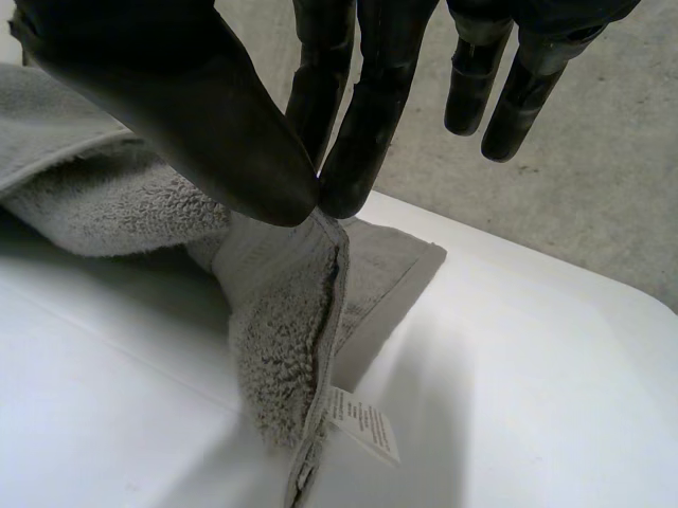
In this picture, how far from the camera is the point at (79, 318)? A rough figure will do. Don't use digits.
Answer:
Nine inches.
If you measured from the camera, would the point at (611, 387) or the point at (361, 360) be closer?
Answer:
The point at (361, 360).
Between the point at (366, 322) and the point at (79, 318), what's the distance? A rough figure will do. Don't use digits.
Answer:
Seven inches.
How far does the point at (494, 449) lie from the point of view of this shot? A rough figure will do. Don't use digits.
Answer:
Nine inches.
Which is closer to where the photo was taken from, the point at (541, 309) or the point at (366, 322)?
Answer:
The point at (366, 322).
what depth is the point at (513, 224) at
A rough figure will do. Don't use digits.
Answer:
Twenty-five inches.
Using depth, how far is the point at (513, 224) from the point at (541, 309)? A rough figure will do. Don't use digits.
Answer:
Ten inches.
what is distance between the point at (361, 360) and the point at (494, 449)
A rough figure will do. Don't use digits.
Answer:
Three inches.
